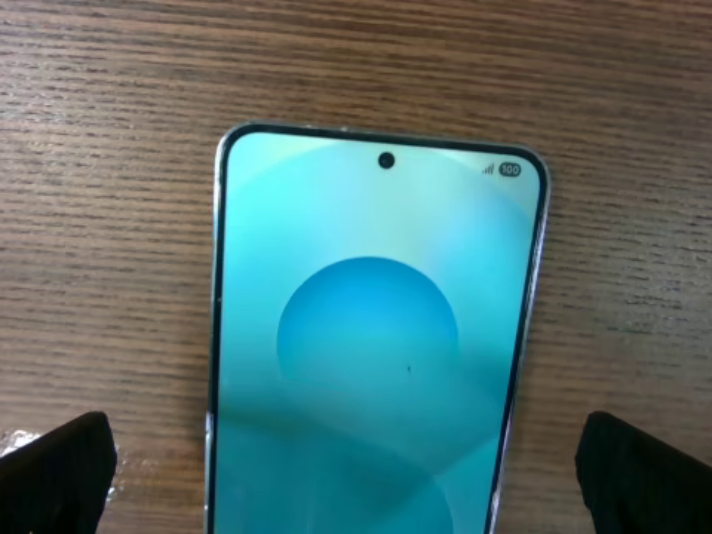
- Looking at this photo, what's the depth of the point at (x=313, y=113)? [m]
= 0.11
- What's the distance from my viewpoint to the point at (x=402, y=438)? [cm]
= 12
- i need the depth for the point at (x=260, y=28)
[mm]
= 106
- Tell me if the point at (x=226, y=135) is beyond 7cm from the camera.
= yes
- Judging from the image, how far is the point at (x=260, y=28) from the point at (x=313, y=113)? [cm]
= 2
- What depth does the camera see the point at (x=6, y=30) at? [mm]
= 103
